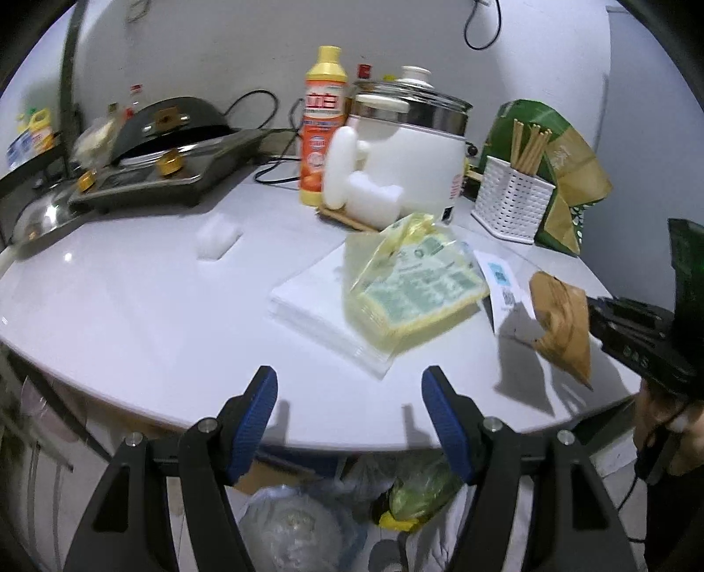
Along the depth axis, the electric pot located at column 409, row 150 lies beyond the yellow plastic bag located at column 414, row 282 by 6.8 centimetres.
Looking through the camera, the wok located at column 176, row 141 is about 36.0 centimetres away.
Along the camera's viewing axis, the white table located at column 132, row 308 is 19.2 centimetres out.
